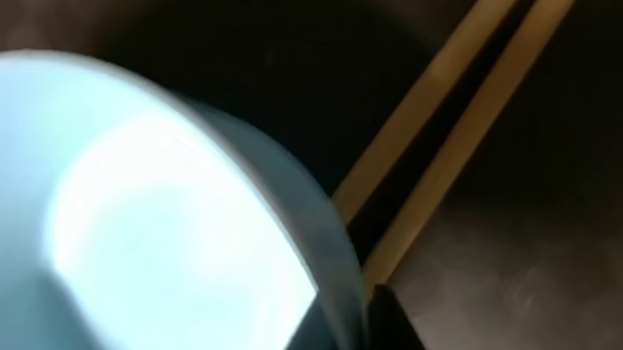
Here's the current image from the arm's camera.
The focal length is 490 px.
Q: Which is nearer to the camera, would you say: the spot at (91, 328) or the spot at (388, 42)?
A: the spot at (388, 42)
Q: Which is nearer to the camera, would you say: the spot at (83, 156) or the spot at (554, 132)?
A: the spot at (554, 132)
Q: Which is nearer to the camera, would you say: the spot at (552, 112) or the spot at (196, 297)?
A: the spot at (552, 112)
